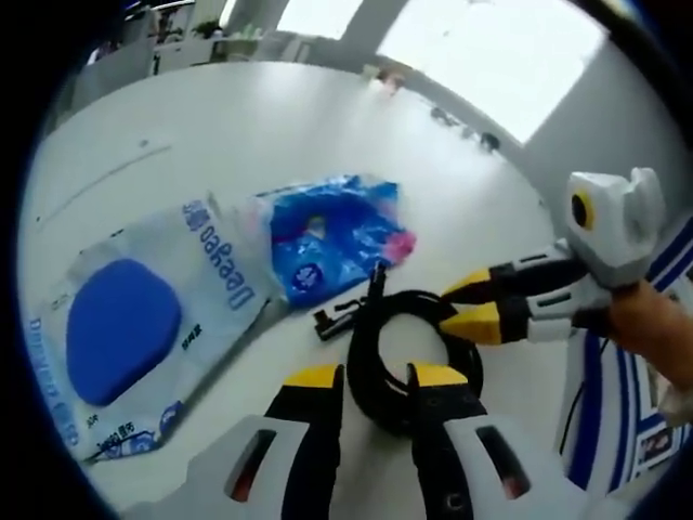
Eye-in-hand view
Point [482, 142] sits 1.005 m from the camera.
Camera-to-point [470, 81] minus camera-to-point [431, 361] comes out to 1.202 m.
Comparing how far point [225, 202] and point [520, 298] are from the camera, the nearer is point [520, 298].
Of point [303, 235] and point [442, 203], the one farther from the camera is point [442, 203].
